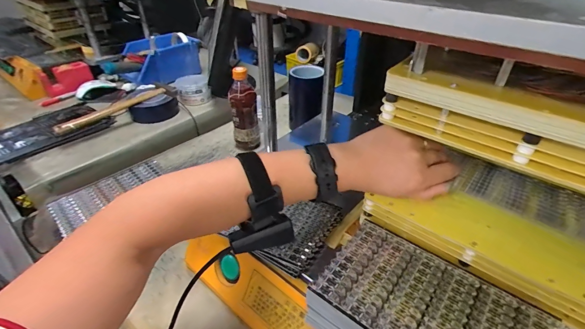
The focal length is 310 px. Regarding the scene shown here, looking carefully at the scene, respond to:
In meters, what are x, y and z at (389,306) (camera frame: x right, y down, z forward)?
(0.088, 0.129, 0.285)

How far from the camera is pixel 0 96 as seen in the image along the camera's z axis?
902 millimetres

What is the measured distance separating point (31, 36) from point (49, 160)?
2.841ft

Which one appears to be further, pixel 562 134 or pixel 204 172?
pixel 204 172

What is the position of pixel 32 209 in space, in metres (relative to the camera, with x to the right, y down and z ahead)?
(-0.643, 0.112, 0.772)

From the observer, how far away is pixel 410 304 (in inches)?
11.29

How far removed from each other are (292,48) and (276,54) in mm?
186

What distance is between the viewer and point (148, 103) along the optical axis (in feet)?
2.884

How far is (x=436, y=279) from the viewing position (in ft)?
1.014

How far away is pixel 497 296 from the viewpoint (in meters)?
0.295

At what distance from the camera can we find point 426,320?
27.6cm

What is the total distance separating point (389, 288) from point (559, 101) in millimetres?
209

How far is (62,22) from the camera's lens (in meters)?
1.095

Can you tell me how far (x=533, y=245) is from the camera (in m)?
0.314

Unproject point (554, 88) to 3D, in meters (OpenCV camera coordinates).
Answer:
(0.204, -0.059, 0.243)

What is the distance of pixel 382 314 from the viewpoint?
11.01 inches

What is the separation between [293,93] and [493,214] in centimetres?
55.7

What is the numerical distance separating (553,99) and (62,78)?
120.6 centimetres

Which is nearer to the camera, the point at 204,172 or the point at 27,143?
the point at 204,172

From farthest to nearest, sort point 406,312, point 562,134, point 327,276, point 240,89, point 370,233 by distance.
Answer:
point 240,89 > point 370,233 > point 327,276 > point 406,312 > point 562,134

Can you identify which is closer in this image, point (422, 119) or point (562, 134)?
point (562, 134)

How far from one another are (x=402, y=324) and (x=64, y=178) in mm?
731

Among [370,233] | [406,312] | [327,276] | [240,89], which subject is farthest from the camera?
[240,89]
